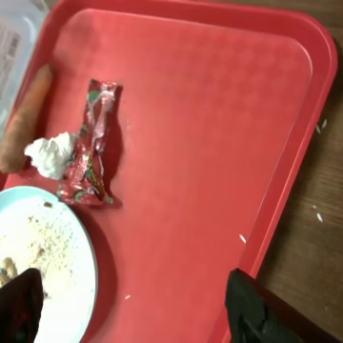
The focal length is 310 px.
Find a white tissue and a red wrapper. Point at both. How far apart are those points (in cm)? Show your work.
White tissue: pixel (51, 152), depth: about 29.8 cm
Red wrapper: pixel (92, 143), depth: about 29.7 cm
Offset across the image: about 4.0 cm
Depth offset = 29.8 - 29.7 = 0.1 cm
Total distance = sqrt(offset across the image^2 + depth offset^2) = sqrt(4.0^2 + 0.1^2) = 4.0 cm
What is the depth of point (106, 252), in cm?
29.8
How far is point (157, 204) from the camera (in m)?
0.283
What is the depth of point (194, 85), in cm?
28.3
